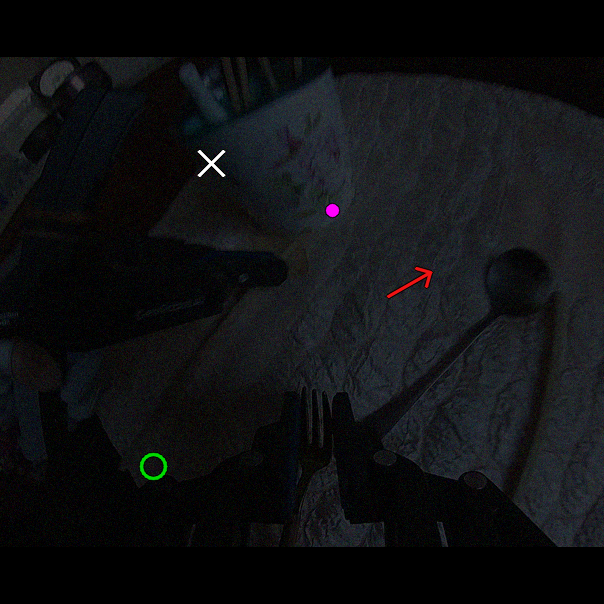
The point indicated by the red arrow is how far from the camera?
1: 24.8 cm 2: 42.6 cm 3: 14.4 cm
3

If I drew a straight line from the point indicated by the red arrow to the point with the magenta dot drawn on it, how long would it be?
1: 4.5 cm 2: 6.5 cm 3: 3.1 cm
2

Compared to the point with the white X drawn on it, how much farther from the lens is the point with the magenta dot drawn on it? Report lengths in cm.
3.4 cm

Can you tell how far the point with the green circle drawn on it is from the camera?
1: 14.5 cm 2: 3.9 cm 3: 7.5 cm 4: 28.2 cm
1

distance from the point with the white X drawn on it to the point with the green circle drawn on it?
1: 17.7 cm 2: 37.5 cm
1

